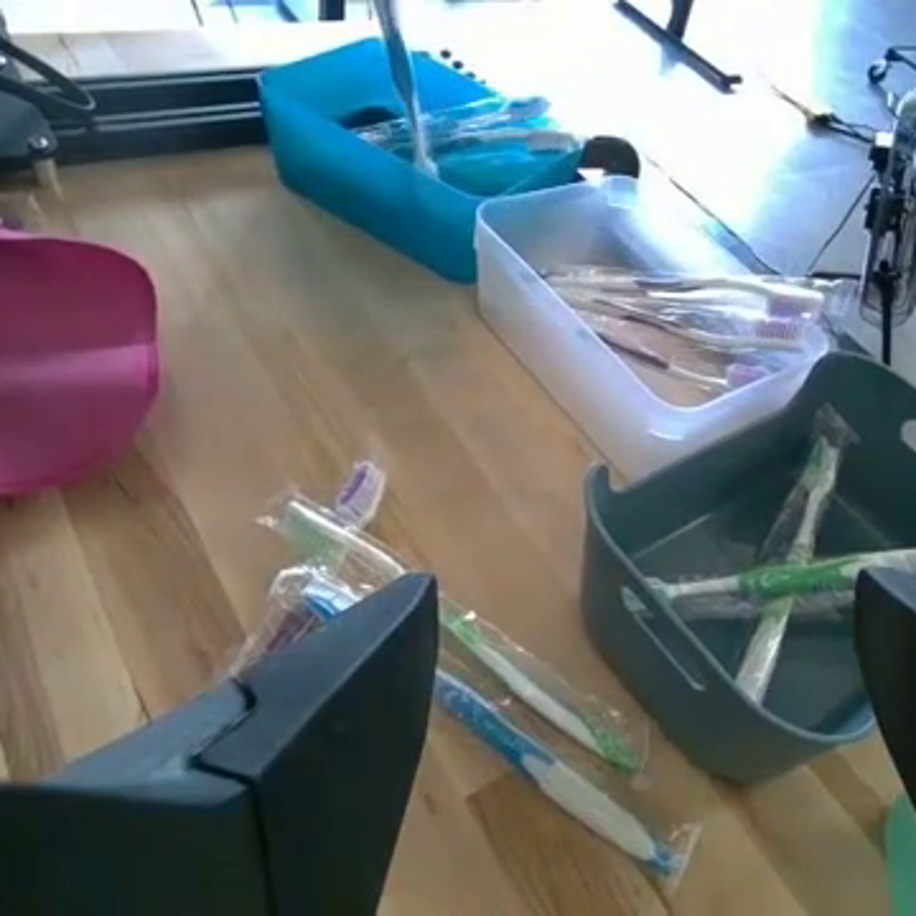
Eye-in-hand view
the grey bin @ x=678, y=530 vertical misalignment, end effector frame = down: 4.9 inches
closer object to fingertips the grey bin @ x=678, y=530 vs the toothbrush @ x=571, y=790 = toothbrush
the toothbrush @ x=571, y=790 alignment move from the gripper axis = left: 0.6 inches, down: 6.8 inches
